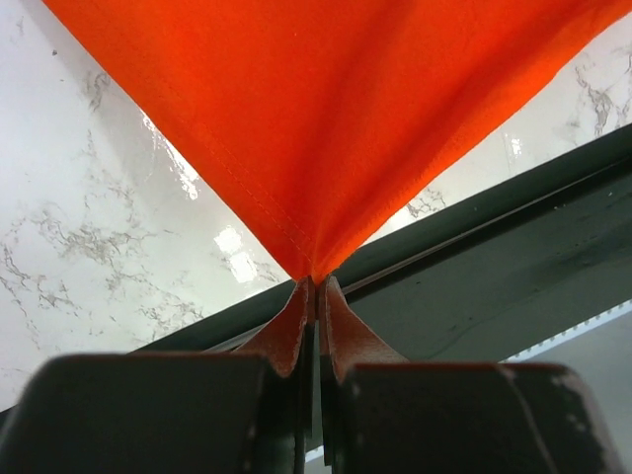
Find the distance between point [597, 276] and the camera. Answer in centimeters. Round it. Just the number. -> 31
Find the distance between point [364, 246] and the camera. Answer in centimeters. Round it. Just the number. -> 26
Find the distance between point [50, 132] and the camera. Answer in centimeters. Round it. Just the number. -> 20
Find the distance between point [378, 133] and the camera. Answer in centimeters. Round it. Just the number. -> 21
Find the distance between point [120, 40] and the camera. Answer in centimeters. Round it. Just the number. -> 19
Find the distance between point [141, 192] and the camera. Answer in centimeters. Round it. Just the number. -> 22
